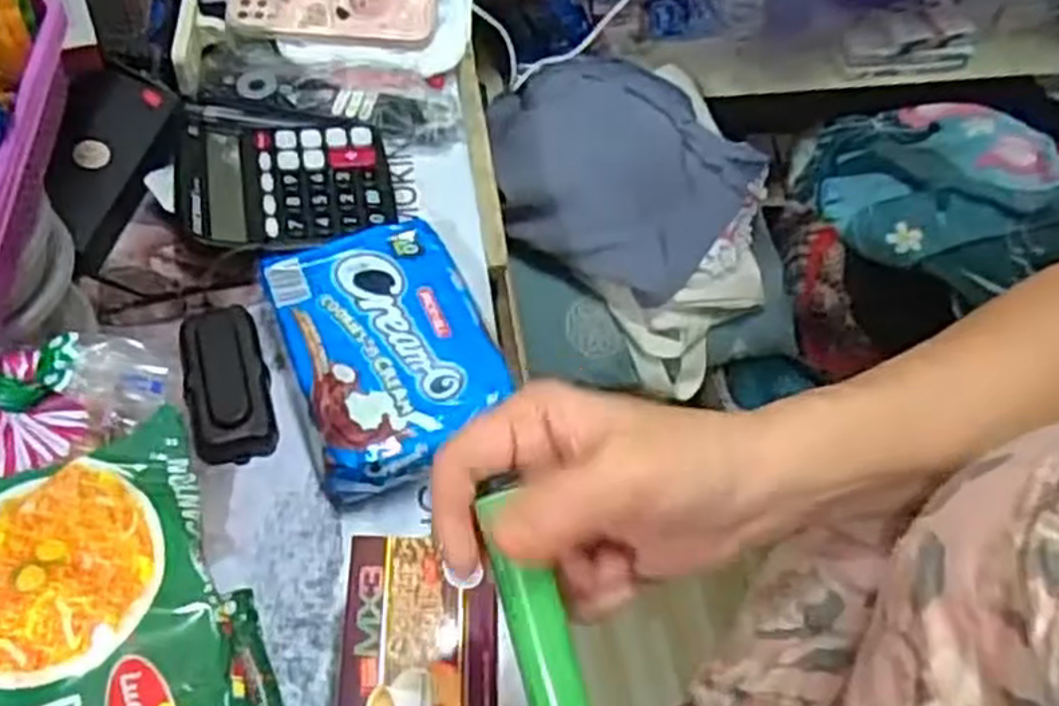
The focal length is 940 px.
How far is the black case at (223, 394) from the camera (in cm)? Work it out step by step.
Edges: (215, 307), (238, 464)
Actual size ≈ 10.2 cm
Apparent size = √((238 − 215)² + (464 − 307)²) = 159 px
Distance = focal length × actual size / apparent size = 940 × 10.2 / 159 = 60.3 cm
